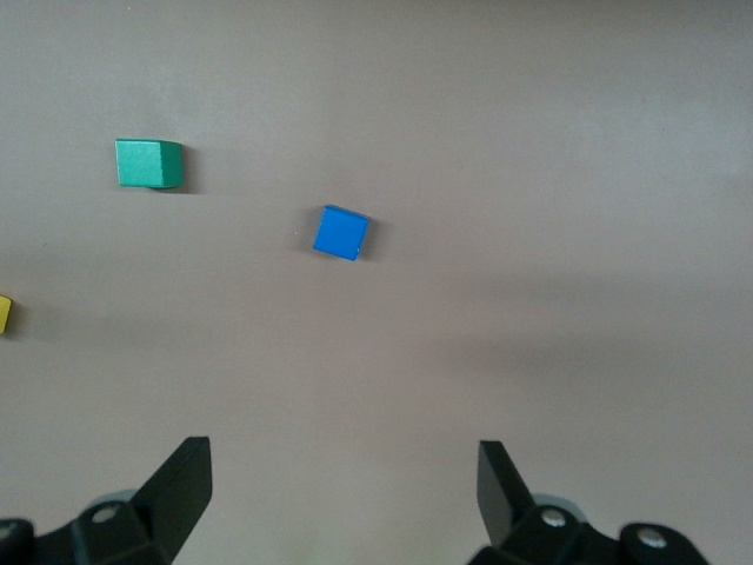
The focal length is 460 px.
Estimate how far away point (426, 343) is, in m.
0.580
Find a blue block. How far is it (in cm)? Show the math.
Position in the image: (341, 234)
Edges: (334, 255), (347, 211)
Apparent span = √((347 - 334)² + (255 - 211)²) = 46 px
Physical span ≈ 5.1 cm
Depth = focal length · physical span / apparent span = 460 · 5.1 / 46 = 51.0 cm
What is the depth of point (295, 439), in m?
0.611
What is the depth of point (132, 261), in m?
0.555
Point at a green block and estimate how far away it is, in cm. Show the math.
Position in the image: (150, 164)
Edges: (148, 140), (148, 186)
Apparent span = 186 - 140 = 46 px
Physical span ≈ 4.8 cm
Depth = focal length · physical span / apparent span = 460 · 4.8 / 46 = 48.0 cm
